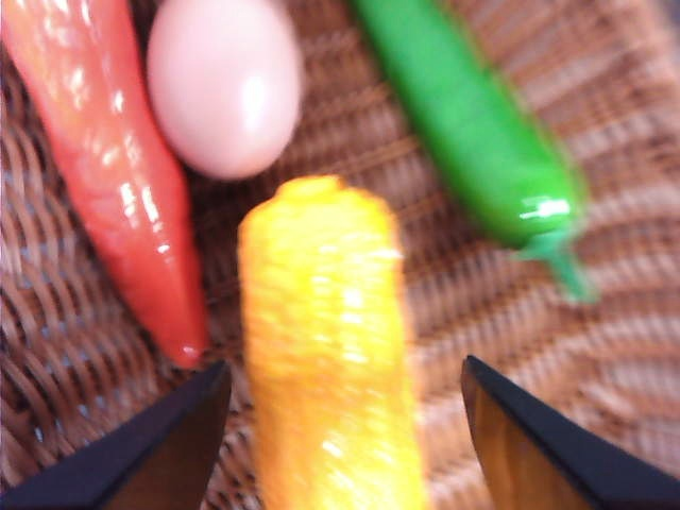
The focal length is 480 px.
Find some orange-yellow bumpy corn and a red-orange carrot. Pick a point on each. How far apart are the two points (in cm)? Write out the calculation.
Orange-yellow bumpy corn: pixel (330, 352), depth ≈ 11.6 cm
Red-orange carrot: pixel (118, 159), depth ≈ 13.2 cm
Offset in the image plane ≈ 7.6 cm
Depth offset = 13.2 − 11.6 = 1.6 cm
Total distance = √(offset in the image plane² + depth offset²) = √(7.6² + 1.6²) = 7.8 cm
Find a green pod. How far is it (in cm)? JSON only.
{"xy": [478, 139], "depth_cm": 14.2}
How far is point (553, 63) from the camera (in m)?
0.148
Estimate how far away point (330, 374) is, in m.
0.116
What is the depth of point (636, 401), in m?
0.159
